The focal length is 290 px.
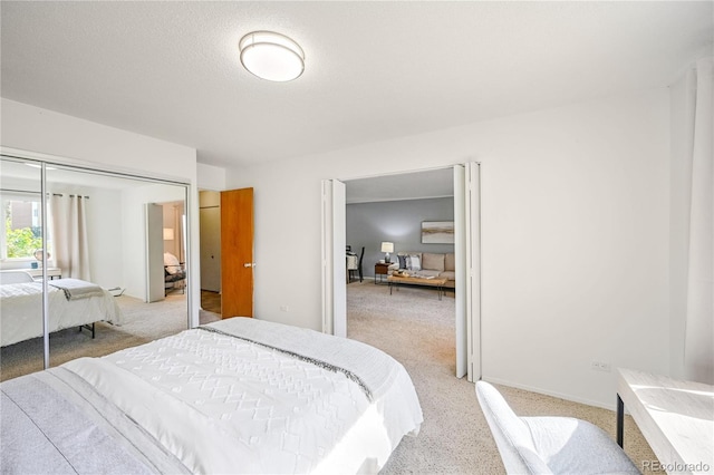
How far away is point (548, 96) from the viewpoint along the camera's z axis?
7.42 feet

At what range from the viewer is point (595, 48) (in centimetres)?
168

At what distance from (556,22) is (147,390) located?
2.70 metres

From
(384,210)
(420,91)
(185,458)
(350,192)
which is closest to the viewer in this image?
(185,458)

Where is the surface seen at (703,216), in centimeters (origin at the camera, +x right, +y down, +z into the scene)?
(204, -12, 169)

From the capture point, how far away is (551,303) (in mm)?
2477

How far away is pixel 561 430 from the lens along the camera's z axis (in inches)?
51.0

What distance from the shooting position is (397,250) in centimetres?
838

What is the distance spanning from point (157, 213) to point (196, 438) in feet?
9.90

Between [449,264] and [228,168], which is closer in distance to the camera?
[228,168]

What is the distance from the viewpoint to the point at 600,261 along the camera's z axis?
230 centimetres

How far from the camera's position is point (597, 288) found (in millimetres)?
2318

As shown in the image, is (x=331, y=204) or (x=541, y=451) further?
(x=331, y=204)

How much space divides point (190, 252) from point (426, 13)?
3.47 meters

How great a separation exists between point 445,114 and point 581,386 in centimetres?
257

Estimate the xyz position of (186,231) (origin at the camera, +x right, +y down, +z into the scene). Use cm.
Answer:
(-209, -8, 353)

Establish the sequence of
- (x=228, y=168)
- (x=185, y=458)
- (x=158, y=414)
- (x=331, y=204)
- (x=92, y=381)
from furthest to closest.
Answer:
1. (x=228, y=168)
2. (x=331, y=204)
3. (x=92, y=381)
4. (x=158, y=414)
5. (x=185, y=458)

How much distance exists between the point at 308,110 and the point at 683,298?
308cm

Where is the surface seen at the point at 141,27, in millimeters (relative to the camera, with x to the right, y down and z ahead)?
(-1117, -1088, 1487)

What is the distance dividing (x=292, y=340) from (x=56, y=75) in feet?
7.84

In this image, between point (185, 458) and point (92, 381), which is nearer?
point (185, 458)

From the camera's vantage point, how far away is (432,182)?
5.75m

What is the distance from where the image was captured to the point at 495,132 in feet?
8.82
